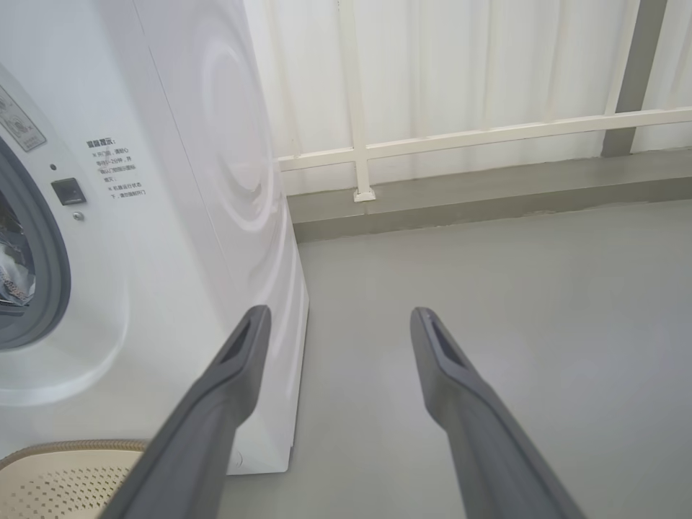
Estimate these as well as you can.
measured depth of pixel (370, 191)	1216 millimeters
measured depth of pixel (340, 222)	1153 millimeters
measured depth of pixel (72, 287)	354 millimeters
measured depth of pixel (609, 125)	1176 millimeters
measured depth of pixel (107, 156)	271 millimeters
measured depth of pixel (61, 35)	229 millimeters
